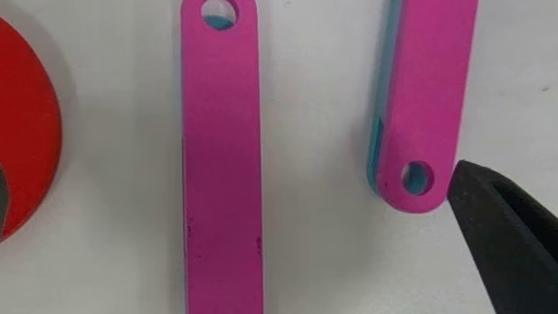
1. Which is farther from the spot the photo was taken from, the pink bar at <223, 229> or the spot at <354, 159>?
the spot at <354, 159>
2. How much distance separates the camera from the spot at <68, 123>? No need to be exact.
6 inches
3. how much behind the spot at <464, 176> is the spot at <241, 261>
No need to be exact.
1 inch
4. what is distance between the spot at <12, 278> and the spot at <185, 44>
No need to be exact.
3 inches
5. Could you estimate how far the spot at <421, 195> is from the camera? No need to be exact.
6 inches
6. how far is it the spot at <354, 159> to the pink bar at <223, 229>
No need to be exact.
2 inches
7. For the log: distance between the spot at <464, 176> and the spot at <241, 261>? No need to be exact.
2 inches
